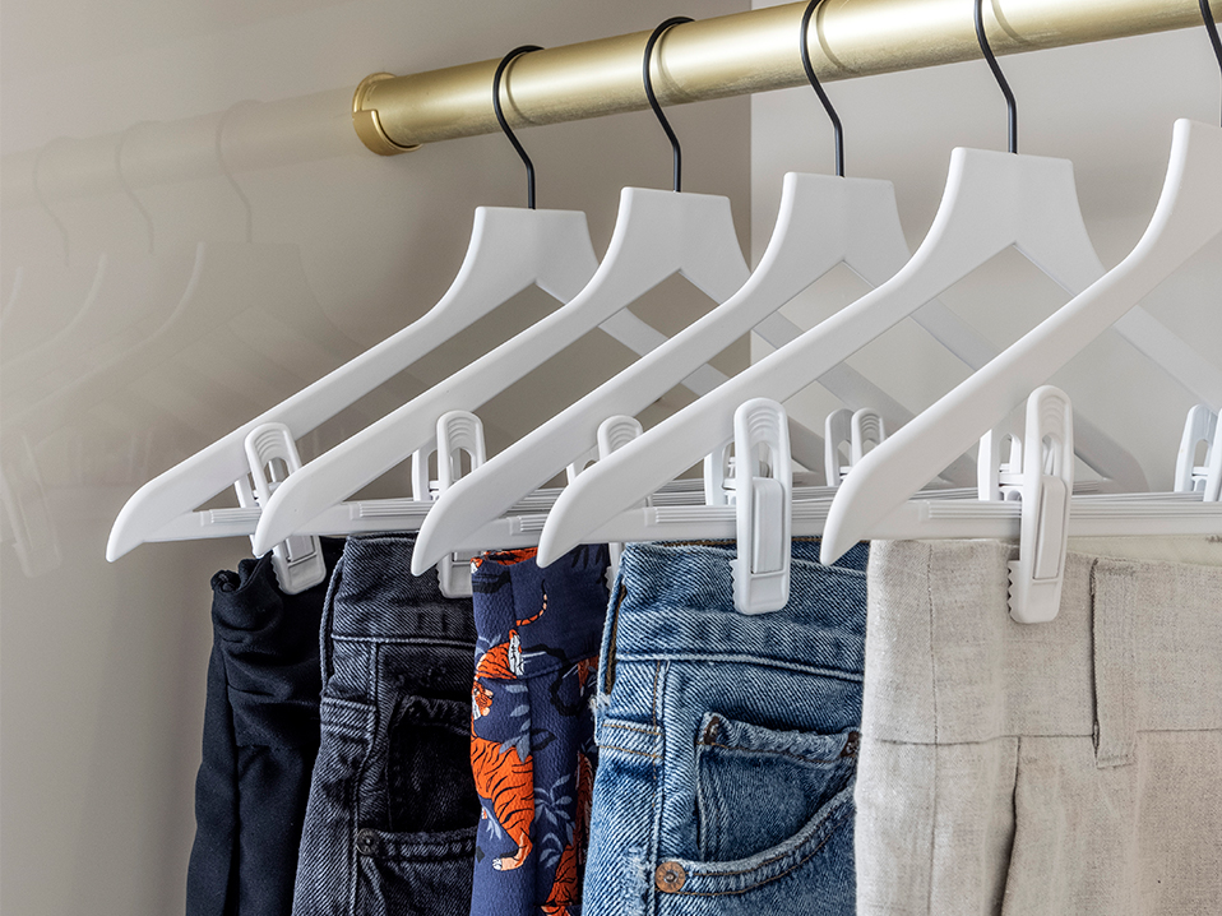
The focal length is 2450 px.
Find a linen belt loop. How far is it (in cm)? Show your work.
Position in the image: (1114, 661)
Edges: (1111, 559), (1115, 767)
Span in the image = √((1115 − 1111)² + (767 − 559)²) = 208 px
Real span ≈ 6.6 cm
Distance from the camera = focal length × real span ÷ span in the image = 2450 × 6.6 ÷ 208 = 77.7 cm
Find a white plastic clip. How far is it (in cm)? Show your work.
Position in the image: (1042, 507)
Edges: (1033, 621), (1051, 387)
Span in the image = √((1051 − 1033)² + (621 − 387)²) = 235 px
Real span ≈ 7.2 cm
Distance from the camera = focal length × real span ÷ span in the image = 2450 × 7.2 ÷ 235 = 75.1 cm
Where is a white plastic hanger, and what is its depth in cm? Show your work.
Position in the image: (938, 264)
Edges: (551, 512), (1102, 274)
Span in the image = √((1102 − 551)² + (512 − 274)²) = 600 px
Real span ≈ 21.0 cm
Distance from the camera = focal length × real span ÷ span in the image = 2450 × 21.0 ÷ 600 = 85.8 cm
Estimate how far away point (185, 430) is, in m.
1.021
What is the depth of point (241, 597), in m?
0.929
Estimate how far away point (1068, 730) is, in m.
0.768
